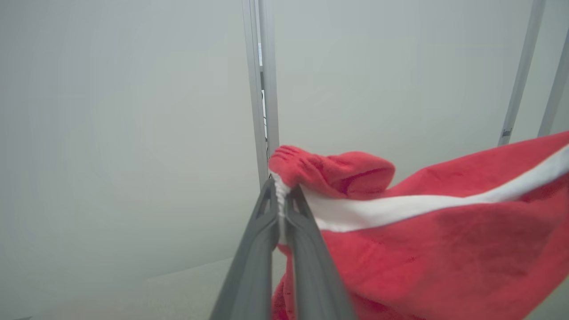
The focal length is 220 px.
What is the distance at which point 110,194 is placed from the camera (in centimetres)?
57.3

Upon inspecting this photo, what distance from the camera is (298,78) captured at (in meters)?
0.630

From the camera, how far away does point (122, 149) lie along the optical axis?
546 mm

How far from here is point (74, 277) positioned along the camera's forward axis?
61.4 cm

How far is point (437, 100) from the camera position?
2.636ft

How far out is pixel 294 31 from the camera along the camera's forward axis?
22.88 inches

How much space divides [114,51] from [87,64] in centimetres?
6.6

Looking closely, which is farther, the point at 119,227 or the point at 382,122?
the point at 382,122

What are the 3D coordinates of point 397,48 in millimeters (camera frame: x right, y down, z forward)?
(360, -397, 685)

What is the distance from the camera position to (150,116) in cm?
54.2

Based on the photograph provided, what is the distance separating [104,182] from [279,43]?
0.592 meters

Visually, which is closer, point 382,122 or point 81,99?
point 81,99

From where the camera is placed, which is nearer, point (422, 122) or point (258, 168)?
point (258, 168)

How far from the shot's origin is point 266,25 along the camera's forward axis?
554 mm

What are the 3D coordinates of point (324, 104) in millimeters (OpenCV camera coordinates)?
(123, -210, 680)

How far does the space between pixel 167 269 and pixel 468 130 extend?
1.279 metres

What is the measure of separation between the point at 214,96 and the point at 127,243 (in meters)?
0.502
